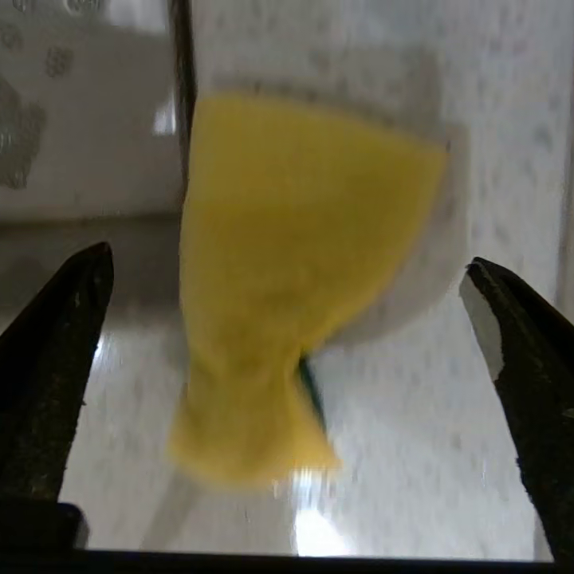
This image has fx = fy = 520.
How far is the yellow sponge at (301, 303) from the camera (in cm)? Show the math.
True size ≈ 9.6 cm
Endpoints: (283, 480), (323, 106)
Size in pixels = √((323 − 283)² + (480 − 106)²) = 376 px
Distance from the camera = focal length × true size ÷ size in pixels = 520 × 9.6 ÷ 376 = 13.3 cm
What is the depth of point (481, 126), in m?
0.13
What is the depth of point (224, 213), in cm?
12.3
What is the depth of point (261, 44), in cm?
12.5
